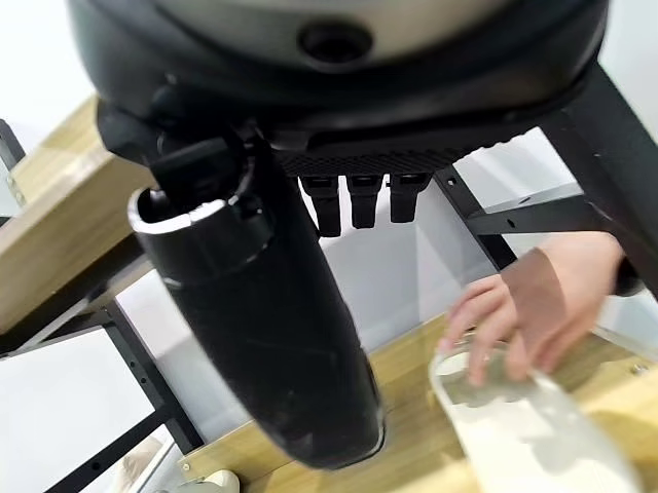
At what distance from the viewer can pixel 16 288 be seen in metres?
0.260

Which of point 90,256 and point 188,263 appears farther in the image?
point 90,256

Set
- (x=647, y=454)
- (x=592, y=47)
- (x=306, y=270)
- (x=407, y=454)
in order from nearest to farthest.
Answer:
(x=592, y=47), (x=306, y=270), (x=647, y=454), (x=407, y=454)

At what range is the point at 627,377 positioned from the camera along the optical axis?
25.2 cm

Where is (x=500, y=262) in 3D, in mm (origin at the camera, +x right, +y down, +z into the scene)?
(228, 8, 411)

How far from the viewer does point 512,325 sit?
0.827ft

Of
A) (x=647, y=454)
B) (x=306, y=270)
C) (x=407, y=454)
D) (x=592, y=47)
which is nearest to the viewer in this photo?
(x=592, y=47)

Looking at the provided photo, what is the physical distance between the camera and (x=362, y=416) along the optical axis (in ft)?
0.278

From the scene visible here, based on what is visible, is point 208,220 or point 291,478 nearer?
point 208,220

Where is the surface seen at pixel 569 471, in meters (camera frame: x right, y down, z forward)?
(0.139, 0.124, 0.177)

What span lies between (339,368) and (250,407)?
0.023 meters

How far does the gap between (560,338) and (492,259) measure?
0.190 meters

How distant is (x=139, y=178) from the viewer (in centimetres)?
21.6

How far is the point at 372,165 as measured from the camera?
7.2 centimetres

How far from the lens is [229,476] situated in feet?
1.458

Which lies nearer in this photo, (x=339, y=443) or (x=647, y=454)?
(x=339, y=443)

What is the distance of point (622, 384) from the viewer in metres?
0.249

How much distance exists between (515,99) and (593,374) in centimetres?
33.1

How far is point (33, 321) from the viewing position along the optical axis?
0.307m

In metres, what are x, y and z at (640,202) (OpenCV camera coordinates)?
(0.140, -0.024, 0.138)

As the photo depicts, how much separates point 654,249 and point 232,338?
7.32 inches

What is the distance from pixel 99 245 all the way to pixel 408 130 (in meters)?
0.291

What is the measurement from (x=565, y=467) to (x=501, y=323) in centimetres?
10.2
